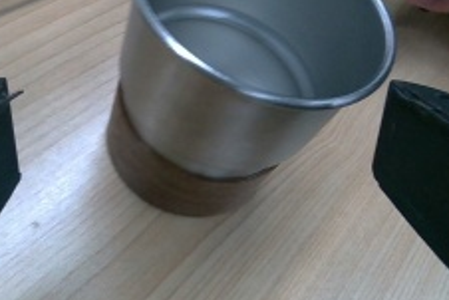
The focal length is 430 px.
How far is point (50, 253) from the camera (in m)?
0.148
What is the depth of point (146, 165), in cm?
14.9
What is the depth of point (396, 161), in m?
0.091
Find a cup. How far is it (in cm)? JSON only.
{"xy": [251, 56], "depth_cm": 16.2}
